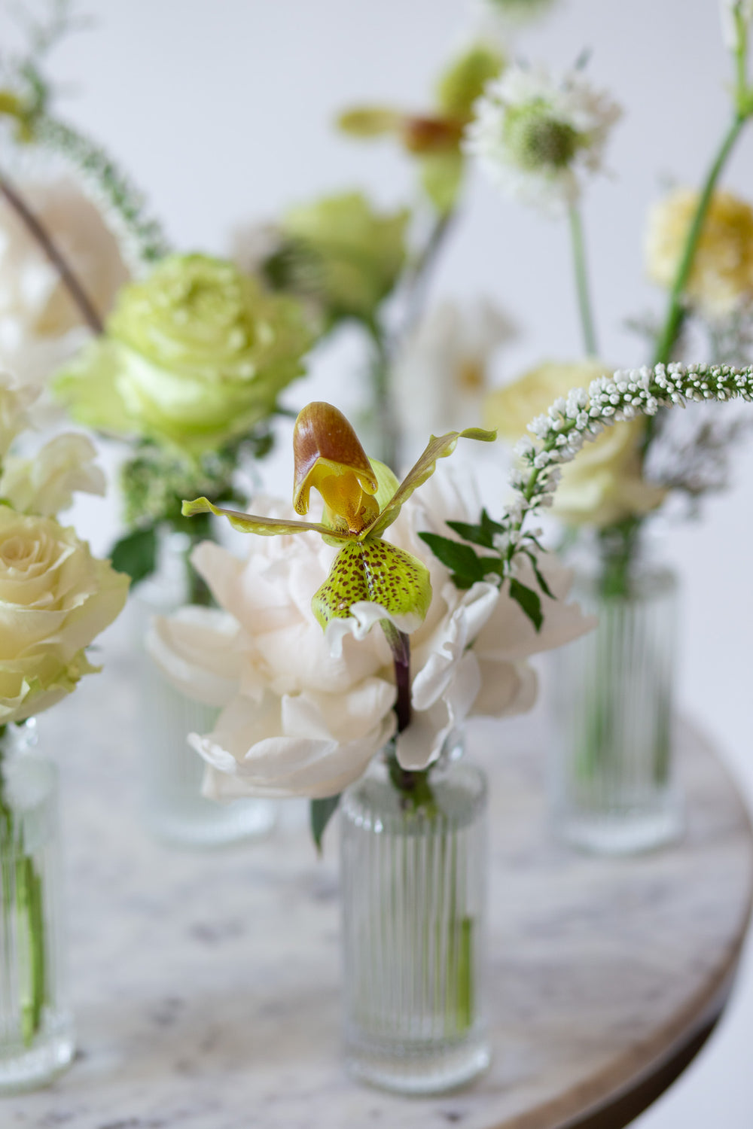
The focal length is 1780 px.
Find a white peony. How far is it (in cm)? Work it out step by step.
Position in the image: (348, 667)
Edge pixels: (185, 691), (578, 610)
Span in the image = sqrt((578 - 185)^2 + (691 - 610)^2) = 401 px
Physical span: about 12.4 cm
Depth = focal length * physical span / span in the image = 1780 * 12.4 / 401 = 55.0 cm
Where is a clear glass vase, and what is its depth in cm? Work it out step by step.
Position in the image: (414, 929)
Edge pixels: (412, 1092), (432, 771)
Span in the image = sqrt((432 - 412)^2 + (1092 - 771)^2) = 322 px
Physical span: about 10.7 cm
Depth = focal length * physical span / span in the image = 1780 * 10.7 / 322 = 59.1 cm
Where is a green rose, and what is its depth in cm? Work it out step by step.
Position in the image: (189, 356)
Edge pixels: (65, 401), (302, 315)
Span in the image = sqrt((302 - 65)^2 + (401 - 315)^2) = 252 px
Physical span: about 9.6 cm
Depth = focal length * physical span / span in the image = 1780 * 9.6 / 252 = 67.8 cm
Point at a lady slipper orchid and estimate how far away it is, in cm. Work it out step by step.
Position in the image: (352, 517)
Edge pixels: (305, 409), (406, 632)
Span in the image = sqrt((406 - 305)^2 + (632 - 409)^2) = 245 px
Physical span: about 7.0 cm
Depth = focal length * physical span / span in the image = 1780 * 7.0 / 245 = 50.9 cm
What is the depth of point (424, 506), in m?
0.56
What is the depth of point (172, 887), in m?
0.74
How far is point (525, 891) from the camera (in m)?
0.74
